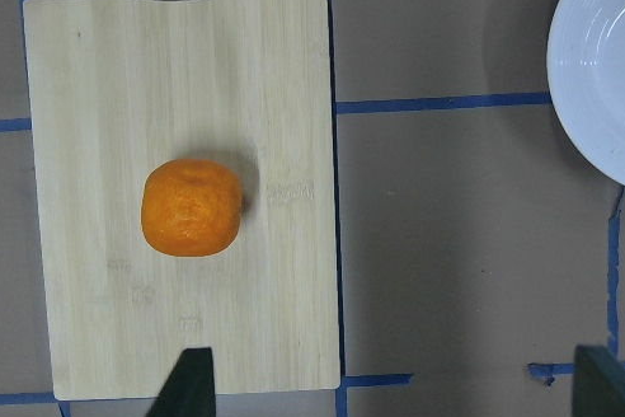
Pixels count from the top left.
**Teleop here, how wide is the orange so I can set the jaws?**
That'd be about 7.4 cm.

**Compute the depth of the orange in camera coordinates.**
42.7 cm from the camera.

